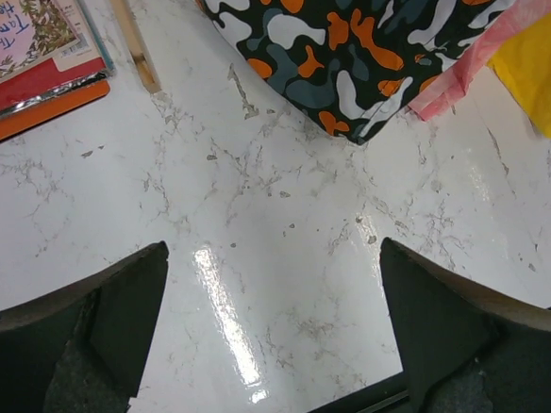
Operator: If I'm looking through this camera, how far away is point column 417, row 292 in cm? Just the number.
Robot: 10.9
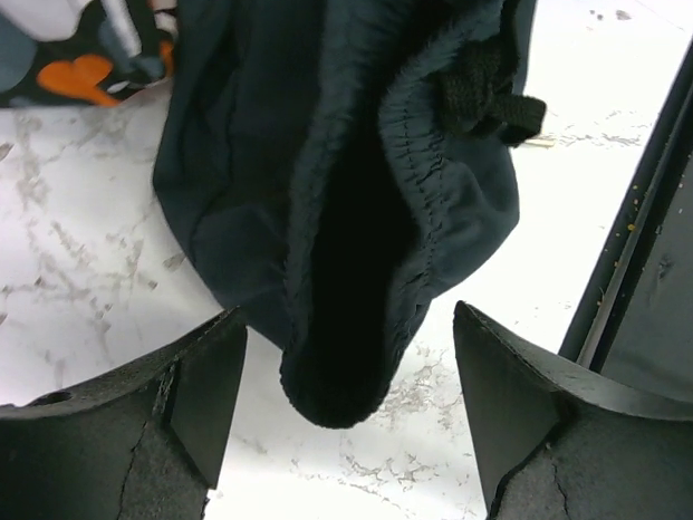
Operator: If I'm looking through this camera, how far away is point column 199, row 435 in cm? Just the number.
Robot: 10.3
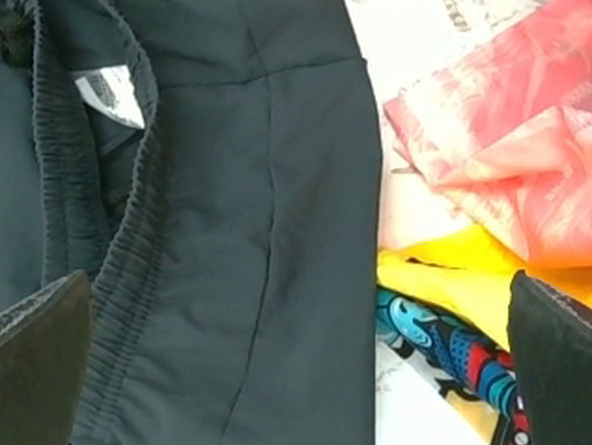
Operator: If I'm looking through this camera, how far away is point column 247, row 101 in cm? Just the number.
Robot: 37.9
